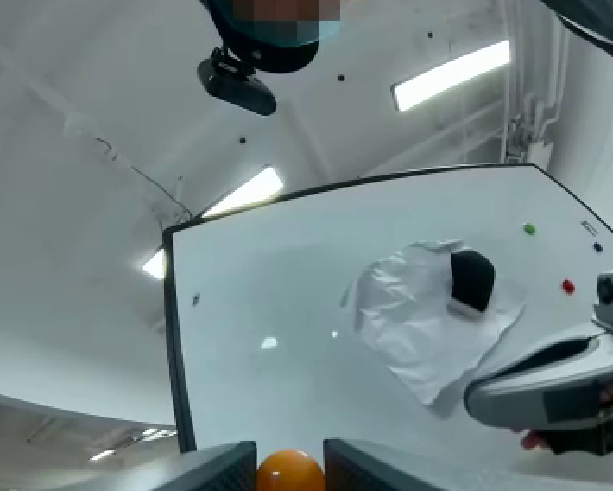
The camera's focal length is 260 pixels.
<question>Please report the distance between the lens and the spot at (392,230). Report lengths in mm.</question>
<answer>It's 487 millimeters away.</answer>
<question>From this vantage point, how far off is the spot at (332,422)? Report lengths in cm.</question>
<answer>Its depth is about 24 centimeters.</answer>
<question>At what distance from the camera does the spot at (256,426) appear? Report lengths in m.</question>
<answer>Depth: 0.24 meters.</answer>
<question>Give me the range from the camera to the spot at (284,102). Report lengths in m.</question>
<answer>It's roughly 2.27 meters from the lens.</answer>
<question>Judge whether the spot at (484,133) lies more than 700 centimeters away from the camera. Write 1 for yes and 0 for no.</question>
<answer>0</answer>
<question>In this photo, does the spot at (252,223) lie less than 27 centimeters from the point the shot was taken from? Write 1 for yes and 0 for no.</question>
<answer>0</answer>
